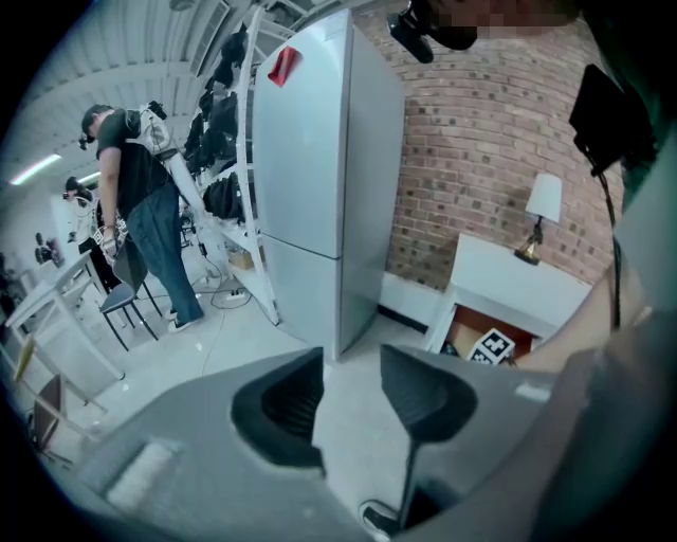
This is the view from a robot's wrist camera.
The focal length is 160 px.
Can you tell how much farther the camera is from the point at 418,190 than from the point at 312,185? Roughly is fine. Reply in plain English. 329 millimetres, approximately.
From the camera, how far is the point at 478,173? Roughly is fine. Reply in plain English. I'd say 572 millimetres.
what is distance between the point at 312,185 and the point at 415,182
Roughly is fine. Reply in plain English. Around 625 millimetres.
